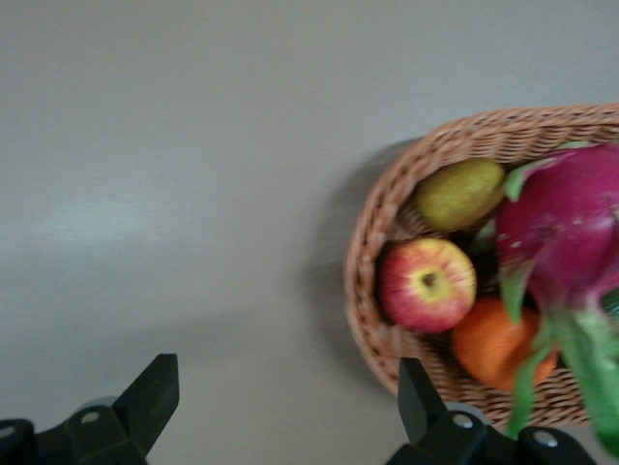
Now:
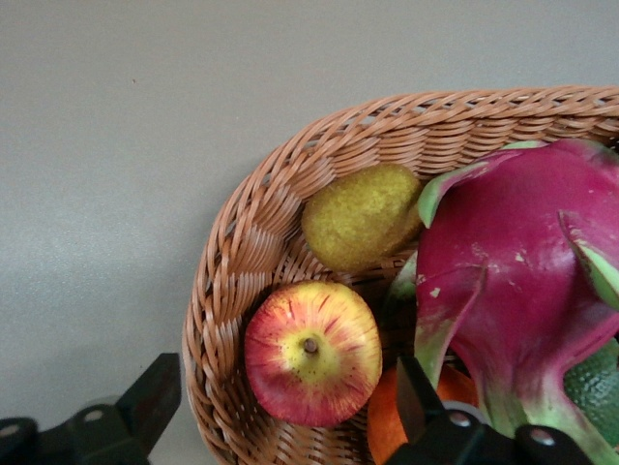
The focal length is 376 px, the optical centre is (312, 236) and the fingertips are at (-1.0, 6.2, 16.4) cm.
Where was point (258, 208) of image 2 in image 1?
[400, 189]
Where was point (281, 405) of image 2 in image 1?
[411, 316]
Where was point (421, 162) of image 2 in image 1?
[498, 155]
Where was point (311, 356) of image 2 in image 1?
[429, 285]
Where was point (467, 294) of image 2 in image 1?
[539, 245]
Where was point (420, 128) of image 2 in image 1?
[505, 133]
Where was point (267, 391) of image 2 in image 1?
[401, 308]
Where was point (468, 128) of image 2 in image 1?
[538, 133]
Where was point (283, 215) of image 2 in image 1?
[406, 193]
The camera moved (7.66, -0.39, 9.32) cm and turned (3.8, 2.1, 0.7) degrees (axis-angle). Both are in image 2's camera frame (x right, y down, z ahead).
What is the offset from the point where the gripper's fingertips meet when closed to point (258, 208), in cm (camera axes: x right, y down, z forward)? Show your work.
Same point in image 1: (400, 189)
Lens distortion: small
Without the rotation = (400, 189) rotated by (-3.8, -2.1, -0.7) degrees = (385, 213)
Disparity in x = 385 - 258 = 127 px
Pixels from centre = 385 - 312 = 73 px
Depth = (focal length · move right - pixels from centre · move ahead) / disparity = (376 · 7.66 - 73 · 9.32) / 127 = (2880.16 - 680.36) / 127 = 2199.8 / 127 = 17.3 cm
Right of the camera = (x - centre x) · depth / focal length = (258 - 312) · 17.3 / 376 = -2.5 cm
Down from the camera = (y - centre y) · depth / focal length = (208 - 236) · 17.3 / 376 = -1.3 cm
Offset = (right, down, depth) - fingertips = (-2.5, -1.3, 17.3) - (-1.0, 6.2, 16.4) = (-1.5, -7.5, 0.9) cm
Between the fingers? no
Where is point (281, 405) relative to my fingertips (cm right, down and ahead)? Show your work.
Same point in image 1: (411, 316)
Lens distortion: small
Without the rotation = (411, 316) rotated by (-3.8, -2.1, -0.7) degrees = (399, 340)
Disparity in x = 399 - 281 = 118 px
Pixels from centre = 399 - 312 = 87 px
Depth = (focal length · move right - pixels from centre · move ahead) / disparity = (376 · 7.66 - 87 · 9.32) / 118 = (2880.16 - 810.84) / 118 = 2069.32 / 118 = 17.5 cm
Right of the camera = (x - centre x) · depth / focal length = (281 - 312) · 17.5 / 376 = -1.4 cm
Down from the camera = (y - centre y) · depth / focal length = (405 - 236) · 17.5 / 376 = 7.9 cm
Offset = (right, down, depth) - fingertips = (-1.4, 7.9, 17.5) - (-1.0, 6.2, 16.4) = (-0.4, 1.7, 1.1) cm
Between the fingers? maybe
